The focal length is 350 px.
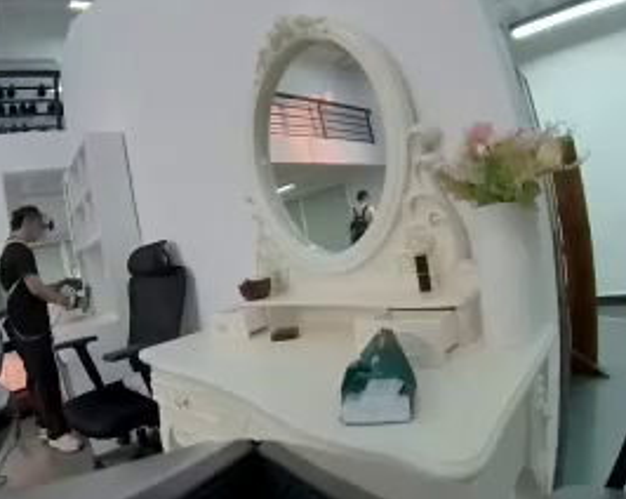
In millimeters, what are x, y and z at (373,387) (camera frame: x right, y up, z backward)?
(74, -163, -408)

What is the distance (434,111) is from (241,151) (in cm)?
68.5

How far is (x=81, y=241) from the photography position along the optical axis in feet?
7.24

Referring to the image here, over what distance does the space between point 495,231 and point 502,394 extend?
10.45 inches

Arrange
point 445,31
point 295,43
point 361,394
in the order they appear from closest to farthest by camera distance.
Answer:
point 361,394
point 445,31
point 295,43

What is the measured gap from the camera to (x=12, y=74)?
3.07 meters

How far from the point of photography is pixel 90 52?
2.28 metres

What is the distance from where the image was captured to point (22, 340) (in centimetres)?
150.6

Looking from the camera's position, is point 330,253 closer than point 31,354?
Yes

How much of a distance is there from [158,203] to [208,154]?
1.885 ft

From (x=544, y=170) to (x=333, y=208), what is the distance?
0.58 metres

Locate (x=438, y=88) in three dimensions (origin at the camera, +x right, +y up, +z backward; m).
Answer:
(0.268, 0.336, -0.709)

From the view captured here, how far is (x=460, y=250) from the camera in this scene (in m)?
0.71

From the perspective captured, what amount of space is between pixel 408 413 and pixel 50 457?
2.32 metres

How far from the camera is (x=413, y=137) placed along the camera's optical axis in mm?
724

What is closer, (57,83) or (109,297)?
(109,297)

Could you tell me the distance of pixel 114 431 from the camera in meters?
1.19

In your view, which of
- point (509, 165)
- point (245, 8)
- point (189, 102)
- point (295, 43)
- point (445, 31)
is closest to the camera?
point (509, 165)

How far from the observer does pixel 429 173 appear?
2.391 ft

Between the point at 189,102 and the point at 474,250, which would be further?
the point at 189,102

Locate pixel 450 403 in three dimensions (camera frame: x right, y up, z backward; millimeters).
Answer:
(182, -196, -431)

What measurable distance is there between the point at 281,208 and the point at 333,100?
1.175ft

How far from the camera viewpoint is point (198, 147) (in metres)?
1.38
